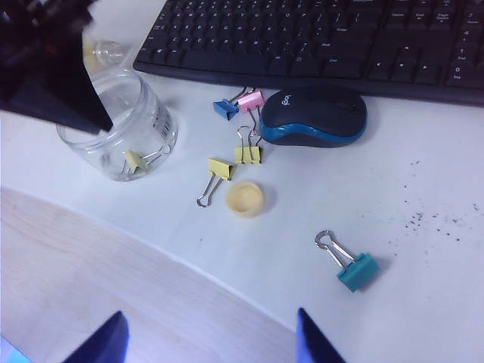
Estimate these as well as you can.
Query: In this wrist-cam shot, is the black keyboard @ (394, 48) on the left or the right side of the fingers?
A: right
B: left
Result: A: right
Query: In this wrist-cam shot, is the clip @ (355, 275) on the left or the right side of the fingers?
A: right
B: left
Result: A: right
Query: Suppose you drive the end effector forward by 30 centimetres. Would you still come up short of the clip @ (355, 275)?
A: No
B: Yes
Result: A: No
Query: up/down in my cam frame to face the black keyboard @ (394, 48)
A: up
B: down
Result: A: up
